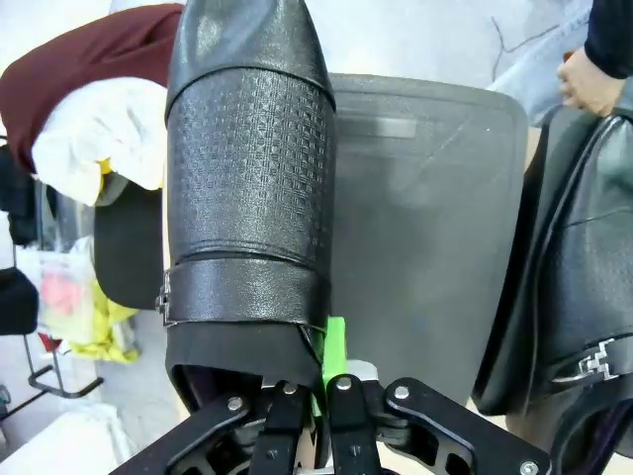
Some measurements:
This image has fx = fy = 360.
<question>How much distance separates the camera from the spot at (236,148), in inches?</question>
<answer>Roughly 4.8 in.</answer>
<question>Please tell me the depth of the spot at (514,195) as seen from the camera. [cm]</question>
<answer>Roughly 20.5 cm.</answer>
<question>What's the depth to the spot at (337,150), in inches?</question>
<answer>Roughly 8.0 in.</answer>
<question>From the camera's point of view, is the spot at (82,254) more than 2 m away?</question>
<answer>No.</answer>
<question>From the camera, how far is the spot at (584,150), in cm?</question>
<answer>Roughly 18.0 cm.</answer>
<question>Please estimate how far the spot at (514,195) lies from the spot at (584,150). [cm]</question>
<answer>Roughly 5.9 cm.</answer>
